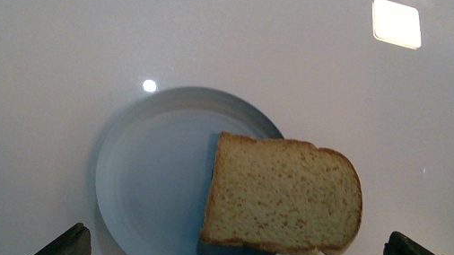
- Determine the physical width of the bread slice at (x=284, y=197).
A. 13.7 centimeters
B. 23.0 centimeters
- A. 13.7 centimeters
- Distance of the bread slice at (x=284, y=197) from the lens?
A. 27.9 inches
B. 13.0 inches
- B. 13.0 inches
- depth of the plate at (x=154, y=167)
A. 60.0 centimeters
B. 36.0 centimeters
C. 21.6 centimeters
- B. 36.0 centimeters
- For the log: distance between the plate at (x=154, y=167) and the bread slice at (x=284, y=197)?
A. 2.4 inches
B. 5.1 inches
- B. 5.1 inches
